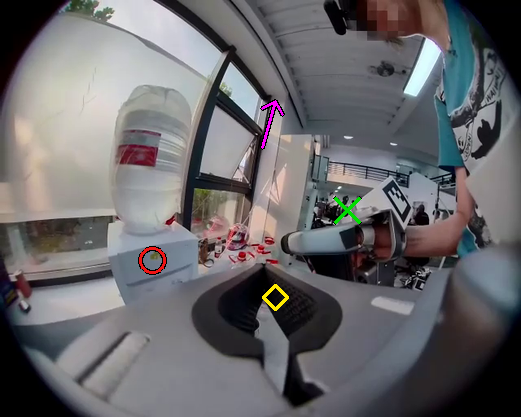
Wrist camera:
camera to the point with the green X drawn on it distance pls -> 17 centimeters
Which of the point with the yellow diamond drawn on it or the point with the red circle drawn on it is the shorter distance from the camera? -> the point with the yellow diamond drawn on it
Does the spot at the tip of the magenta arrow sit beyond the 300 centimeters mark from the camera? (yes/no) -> no
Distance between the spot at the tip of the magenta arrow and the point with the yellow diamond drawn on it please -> 214 centimeters
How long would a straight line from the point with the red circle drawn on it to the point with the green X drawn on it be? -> 49 centimeters
